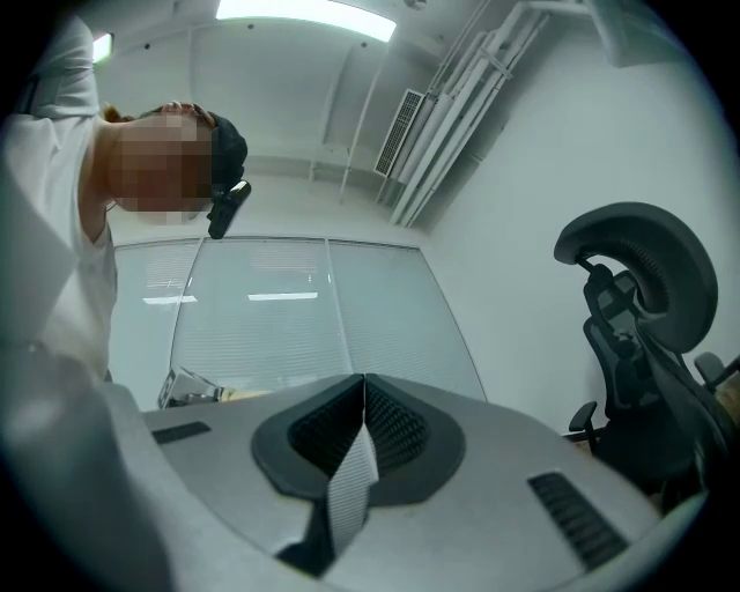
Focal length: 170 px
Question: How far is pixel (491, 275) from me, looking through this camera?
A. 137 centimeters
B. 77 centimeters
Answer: A

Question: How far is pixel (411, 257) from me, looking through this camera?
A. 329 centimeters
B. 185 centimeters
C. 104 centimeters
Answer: B

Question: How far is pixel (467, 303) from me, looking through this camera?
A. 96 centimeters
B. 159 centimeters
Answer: B

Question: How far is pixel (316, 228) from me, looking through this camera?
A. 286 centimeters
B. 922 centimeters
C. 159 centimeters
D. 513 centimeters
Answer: C

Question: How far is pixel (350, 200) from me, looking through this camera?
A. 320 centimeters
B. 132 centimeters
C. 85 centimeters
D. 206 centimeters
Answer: D

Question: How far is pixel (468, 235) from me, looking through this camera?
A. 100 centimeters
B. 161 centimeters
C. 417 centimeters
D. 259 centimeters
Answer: B

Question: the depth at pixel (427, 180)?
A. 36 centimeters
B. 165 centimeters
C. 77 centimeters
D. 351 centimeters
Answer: B

